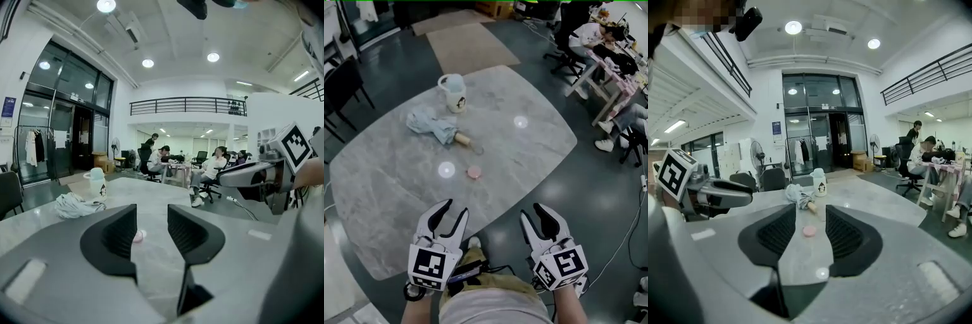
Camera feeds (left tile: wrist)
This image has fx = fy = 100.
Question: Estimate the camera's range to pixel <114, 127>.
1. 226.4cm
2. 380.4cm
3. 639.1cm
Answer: 2.

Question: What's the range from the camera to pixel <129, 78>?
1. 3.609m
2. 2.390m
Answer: 1.

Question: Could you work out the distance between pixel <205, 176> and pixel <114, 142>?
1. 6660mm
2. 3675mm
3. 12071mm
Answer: 2.

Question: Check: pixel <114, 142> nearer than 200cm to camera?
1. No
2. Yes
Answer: 1.

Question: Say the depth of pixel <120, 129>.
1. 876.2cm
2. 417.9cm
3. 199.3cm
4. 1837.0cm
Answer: 2.

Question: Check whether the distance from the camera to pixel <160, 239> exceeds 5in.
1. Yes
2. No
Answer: 1.

